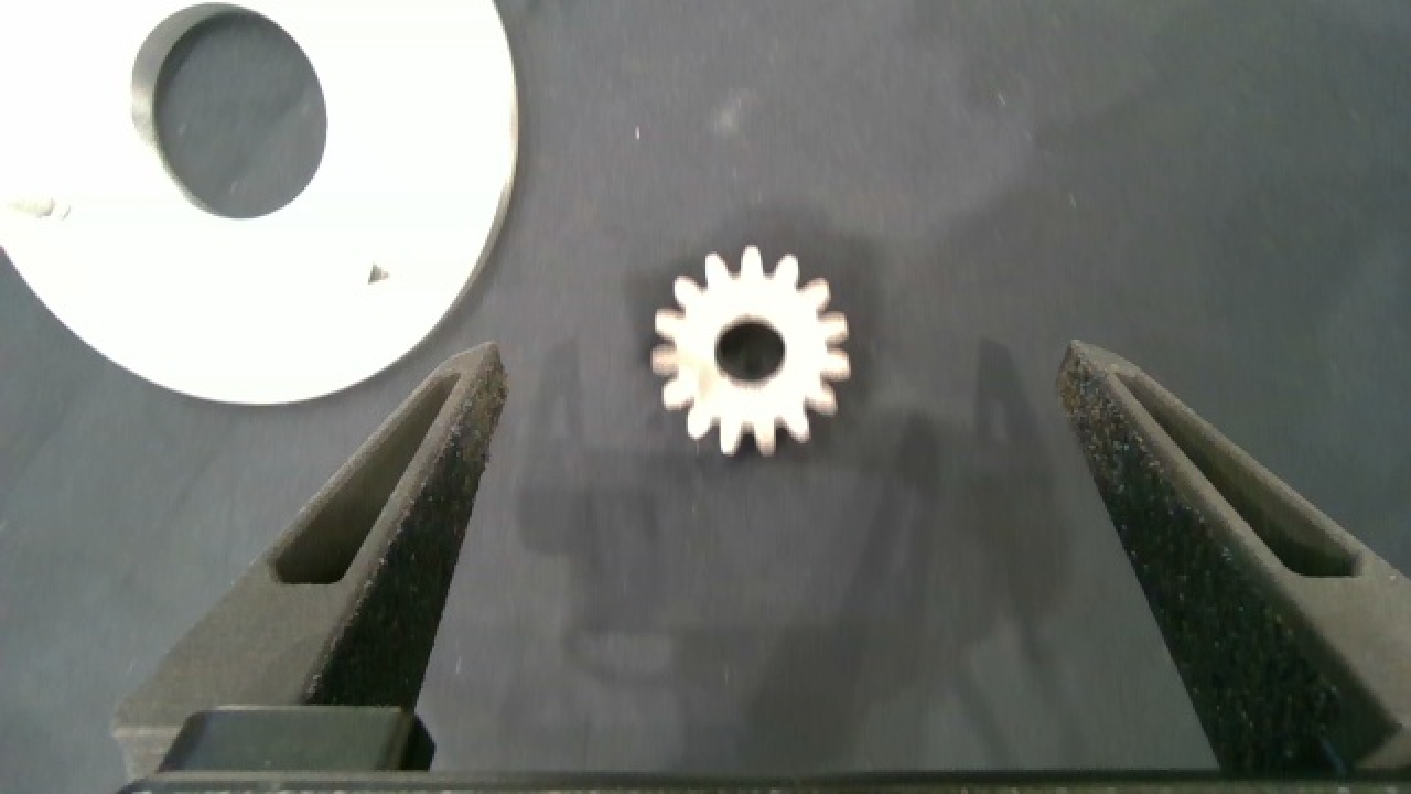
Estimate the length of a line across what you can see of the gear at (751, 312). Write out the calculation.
Real span: about 4.0 cm
Opposite edges: (751, 248), (751, 431)
Span in the image = 431 - 248 = 183 px
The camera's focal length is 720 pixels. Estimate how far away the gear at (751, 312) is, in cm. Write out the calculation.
Distance = focal length * real span / span in the image = 720 * 4.0 / 183 = 15.7 cm
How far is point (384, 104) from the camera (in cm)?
17.0
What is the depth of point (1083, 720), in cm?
18.6
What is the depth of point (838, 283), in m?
0.175
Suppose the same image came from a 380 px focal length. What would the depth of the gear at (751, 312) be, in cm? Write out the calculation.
Distance = focal length * real span / span in the image = 380 * 4.0 / 183 = 8.3 cm
